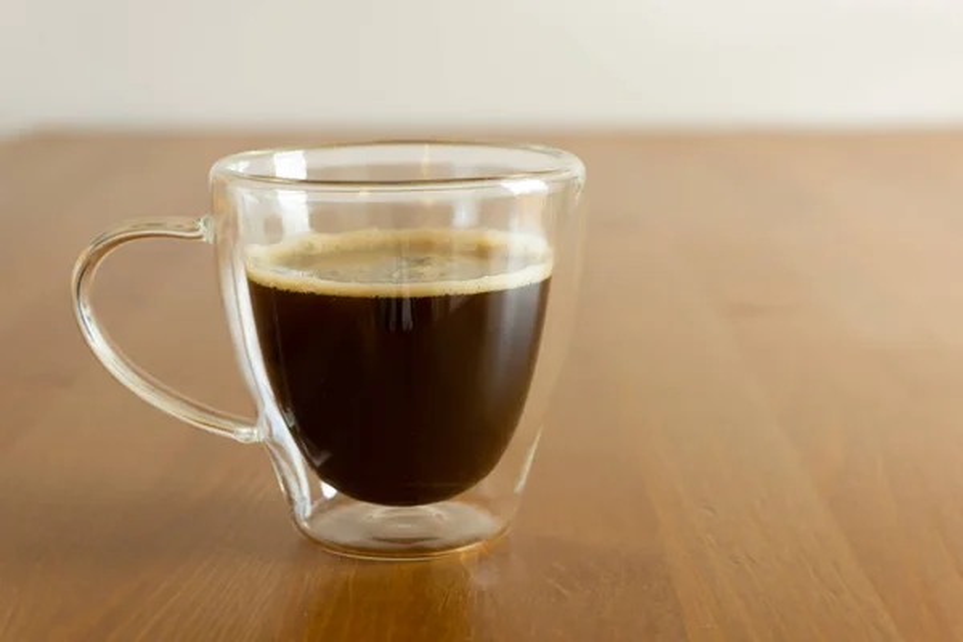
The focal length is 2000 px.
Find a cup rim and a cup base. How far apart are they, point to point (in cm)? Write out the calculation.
Cup rim: at (543, 174), depth ≈ 45.3 cm
Cup base: at (402, 530), depth ≈ 46.3 cm
Offset across the image ≈ 8.8 cm
Depth offset = 46.3 − 45.3 = 1.0 cm
Straight-line distance = √(offset across the image² + depth offset²) = √(8.8² + 1.0²) = 8.9 cm
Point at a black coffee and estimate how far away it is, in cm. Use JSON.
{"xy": [402, 352], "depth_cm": 44.3}
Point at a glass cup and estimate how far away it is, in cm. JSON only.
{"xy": [386, 329], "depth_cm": 44.1}
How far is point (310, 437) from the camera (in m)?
0.463
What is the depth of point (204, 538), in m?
0.463
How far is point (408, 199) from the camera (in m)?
0.431
